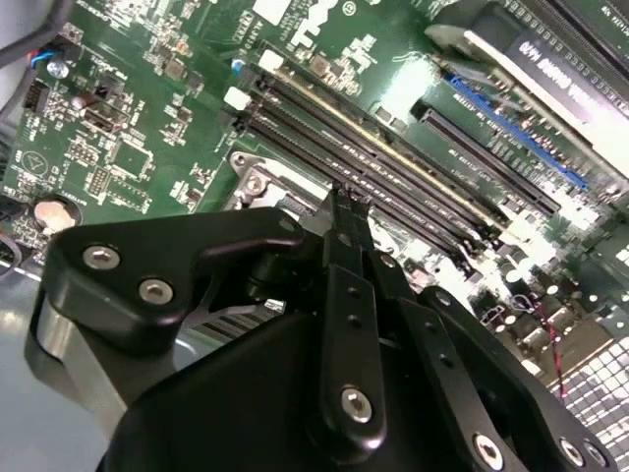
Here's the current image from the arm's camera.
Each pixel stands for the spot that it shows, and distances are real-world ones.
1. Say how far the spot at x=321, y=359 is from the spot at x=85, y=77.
17.2 cm.
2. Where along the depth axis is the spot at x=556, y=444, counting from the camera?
7.6 cm.
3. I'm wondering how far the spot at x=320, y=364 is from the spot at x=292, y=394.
0.7 cm.
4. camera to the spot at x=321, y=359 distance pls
7.2 cm.
